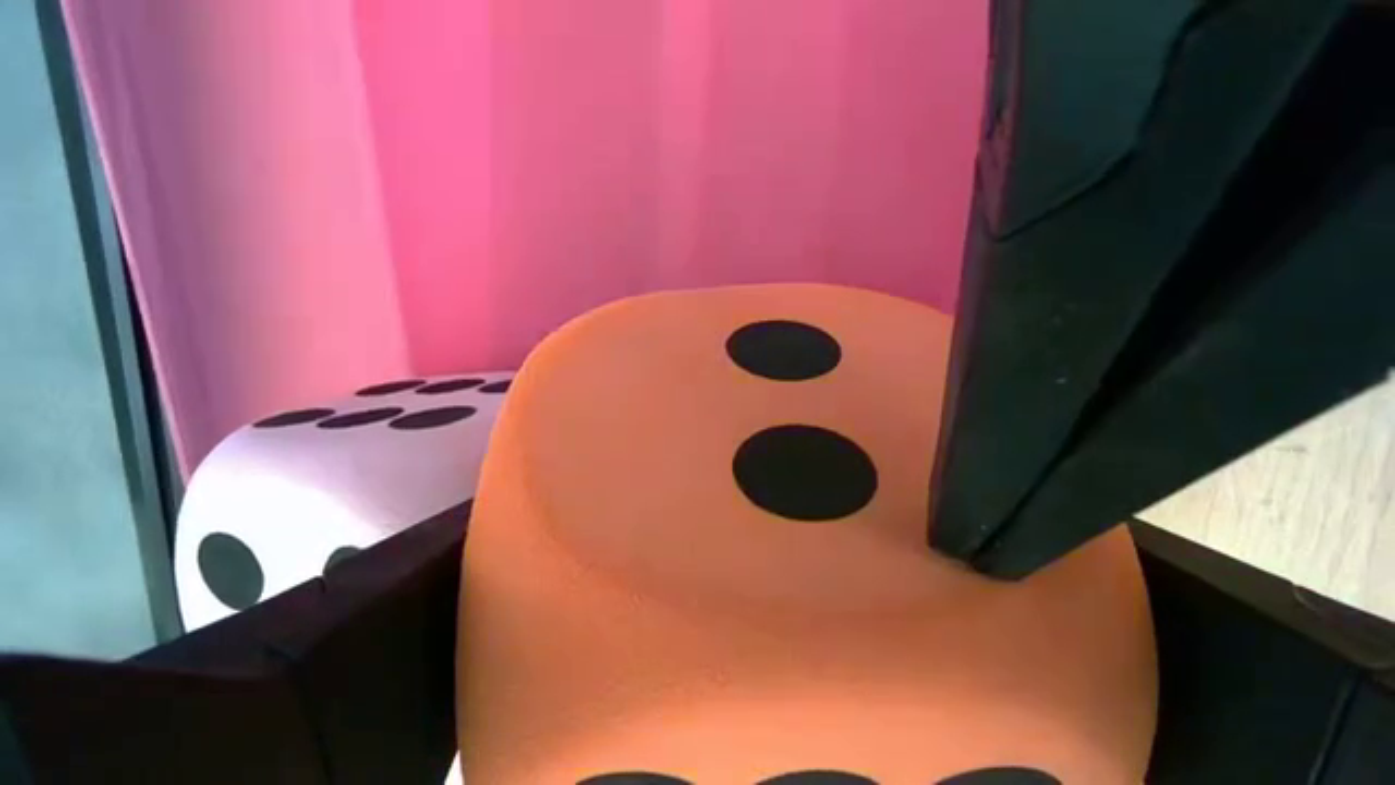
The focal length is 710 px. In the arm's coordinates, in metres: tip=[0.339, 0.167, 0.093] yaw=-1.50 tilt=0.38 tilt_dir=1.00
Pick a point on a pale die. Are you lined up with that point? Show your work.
Pale die: at (284, 491)
Where the gripper would land: (769, 522)
Gap right in the image ~ -0.091 m
Gap up in the image ~ -0.001 m
Image right, in the arm's axes = (cos(yaw), sin(yaw)) = (cos(-1.50), sin(-1.50)) = (0.071, -0.997)
Image up, in the arm's axes = (-sin(yaw), cos(yaw)) = (0.997, 0.071)
Move = gap right * image right + gap up * image up = -0.091 * (0.071, -0.997) + (-0.001) * (0.997, 0.071) = (-0.007, 0.091) m
New position = tip + move = (0.339, 0.167) + (-0.007, 0.091) = (0.332, 0.258) m
Length of the move = sqrt((-0.007)**2 + 0.091**2) = 0.091 m
Lined up (within 0.02 m)? 0.091 >= 0.02, so no
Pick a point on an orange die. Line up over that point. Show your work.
Orange die: at (785, 568)
Where the gripper would land: (769, 522)
Gap right in the image ~ 0.009 m
Gap up in the image ~ 0.006 m (measured parallel to the ground, though from here the point appears below the landing spot)
Image right, in the arm's axes = (cos(yaw), sin(yaw)) = (cos(-1.50), sin(-1.50)) = (0.071, -0.997)
Image up, in the arm's axes = (-sin(yaw), cos(yaw)) = (0.997, 0.071)
Move = gap right * image right + gap up * image up = 0.009 * (0.071, -0.997) + 0.006 * (0.997, 0.071) = (0.007, -0.009) m
New position = tip + move = (0.339, 0.167) + (0.007, -0.009) = (0.346, 0.158) m
Length of the move = sqrt(0.007**2 + (-0.009)**2) = 0.011 m
Lined up before the move (within 0.02 m)? 0.011 < 0.02, so yes
